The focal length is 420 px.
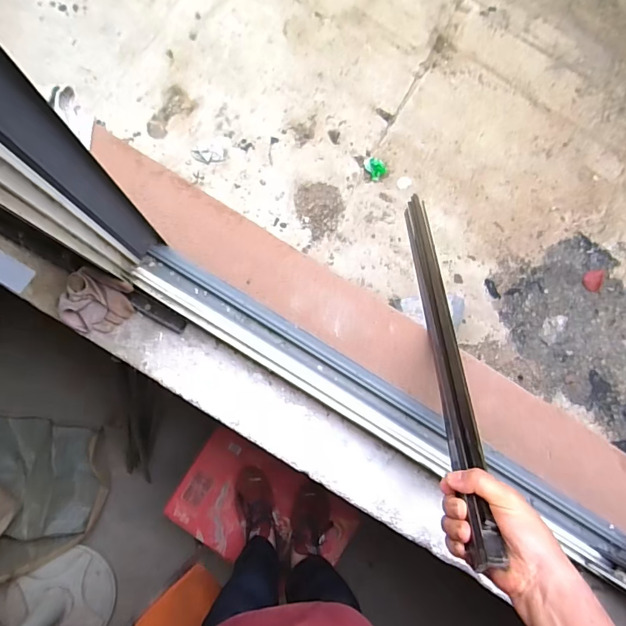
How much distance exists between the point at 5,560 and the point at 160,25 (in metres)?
2.025

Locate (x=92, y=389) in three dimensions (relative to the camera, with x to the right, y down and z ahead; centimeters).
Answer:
(-84.9, 29.6, 161.3)

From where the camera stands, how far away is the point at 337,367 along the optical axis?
0.608 m

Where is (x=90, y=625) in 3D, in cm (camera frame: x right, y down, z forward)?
(-75.8, 106.8, 142.9)

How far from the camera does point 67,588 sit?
1.422 m

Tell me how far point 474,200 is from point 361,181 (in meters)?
0.461

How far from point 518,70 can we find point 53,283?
204.9 centimetres

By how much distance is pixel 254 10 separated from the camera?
1712mm

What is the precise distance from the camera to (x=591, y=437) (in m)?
0.694

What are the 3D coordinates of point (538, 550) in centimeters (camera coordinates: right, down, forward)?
(19.8, 20.9, 36.8)

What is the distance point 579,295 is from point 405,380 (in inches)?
53.27

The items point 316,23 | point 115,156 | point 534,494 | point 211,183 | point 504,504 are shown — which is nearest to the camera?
point 504,504

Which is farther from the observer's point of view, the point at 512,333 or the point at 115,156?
the point at 512,333

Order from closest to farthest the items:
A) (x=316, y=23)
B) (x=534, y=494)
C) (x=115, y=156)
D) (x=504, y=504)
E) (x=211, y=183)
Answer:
1. (x=504, y=504)
2. (x=534, y=494)
3. (x=115, y=156)
4. (x=211, y=183)
5. (x=316, y=23)

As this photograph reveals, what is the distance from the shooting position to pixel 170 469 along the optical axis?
157.1 centimetres

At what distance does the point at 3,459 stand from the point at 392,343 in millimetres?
1562

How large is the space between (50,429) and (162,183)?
1282 millimetres

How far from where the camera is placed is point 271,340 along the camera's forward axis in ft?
2.007

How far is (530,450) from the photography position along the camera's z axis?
0.671 metres

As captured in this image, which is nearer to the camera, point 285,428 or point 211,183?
point 285,428

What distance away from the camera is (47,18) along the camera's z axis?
64.51 inches

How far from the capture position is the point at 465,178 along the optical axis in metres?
1.679

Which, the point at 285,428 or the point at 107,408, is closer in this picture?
the point at 285,428
